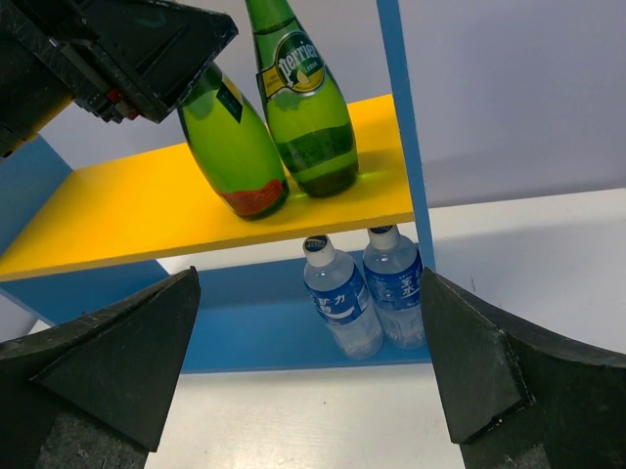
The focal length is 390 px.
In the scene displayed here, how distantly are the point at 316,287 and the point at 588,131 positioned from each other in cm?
45.9

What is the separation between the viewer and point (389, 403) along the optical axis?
47.6cm

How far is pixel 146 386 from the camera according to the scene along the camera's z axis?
4.20 inches

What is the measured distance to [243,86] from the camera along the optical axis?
57.8cm

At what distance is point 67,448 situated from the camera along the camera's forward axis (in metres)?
0.077

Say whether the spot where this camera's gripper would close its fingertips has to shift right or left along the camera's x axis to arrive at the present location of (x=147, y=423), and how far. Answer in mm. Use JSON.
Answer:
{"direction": "left", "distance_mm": 44}

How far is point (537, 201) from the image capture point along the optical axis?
622 mm

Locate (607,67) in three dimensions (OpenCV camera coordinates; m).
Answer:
(0.364, -0.209, 0.482)

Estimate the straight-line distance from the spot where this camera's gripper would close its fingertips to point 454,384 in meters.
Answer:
0.064

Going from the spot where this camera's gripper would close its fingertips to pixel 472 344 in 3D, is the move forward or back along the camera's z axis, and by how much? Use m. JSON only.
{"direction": "back", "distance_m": 0.055}

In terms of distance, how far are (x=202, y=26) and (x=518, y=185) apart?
56.3 cm

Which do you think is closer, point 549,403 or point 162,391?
point 549,403

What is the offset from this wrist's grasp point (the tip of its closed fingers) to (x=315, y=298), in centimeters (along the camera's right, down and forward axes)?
(-0.1, 5.4, 27.4)

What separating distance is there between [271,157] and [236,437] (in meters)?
0.383

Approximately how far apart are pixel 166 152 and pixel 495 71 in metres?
0.450

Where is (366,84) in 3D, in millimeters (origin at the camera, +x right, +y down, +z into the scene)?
(65, -213, 552)

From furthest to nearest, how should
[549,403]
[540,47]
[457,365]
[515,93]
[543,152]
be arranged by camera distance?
[543,152] → [515,93] → [540,47] → [457,365] → [549,403]

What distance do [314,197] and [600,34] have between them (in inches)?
16.21

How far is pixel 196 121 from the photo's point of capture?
292 millimetres

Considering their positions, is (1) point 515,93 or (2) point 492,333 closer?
(2) point 492,333

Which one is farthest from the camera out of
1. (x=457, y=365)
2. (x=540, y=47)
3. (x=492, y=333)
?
(x=540, y=47)

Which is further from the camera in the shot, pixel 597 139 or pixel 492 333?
pixel 597 139

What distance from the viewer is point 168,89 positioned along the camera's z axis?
0.738 ft

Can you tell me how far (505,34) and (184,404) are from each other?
0.662 metres

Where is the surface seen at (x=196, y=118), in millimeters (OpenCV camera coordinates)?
(-95, -86, 290)

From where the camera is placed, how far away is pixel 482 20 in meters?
0.465

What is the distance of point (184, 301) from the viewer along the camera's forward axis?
13.5cm
